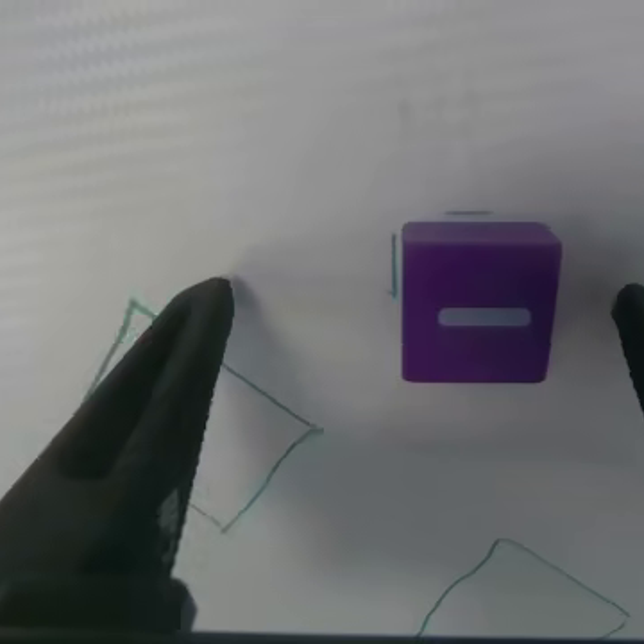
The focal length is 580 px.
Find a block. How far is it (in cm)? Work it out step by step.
Location: (478, 265)
Edge pixels: (403, 302), (555, 302)
Span in the image = 555 − 403 = 152 px
Actual span ≈ 2.9 cm
Depth = focal length × actual span / span in the image = 580 × 2.9 / 152 = 11.1 cm
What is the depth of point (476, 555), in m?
0.159
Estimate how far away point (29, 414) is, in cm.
14.4
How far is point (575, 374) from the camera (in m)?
0.135
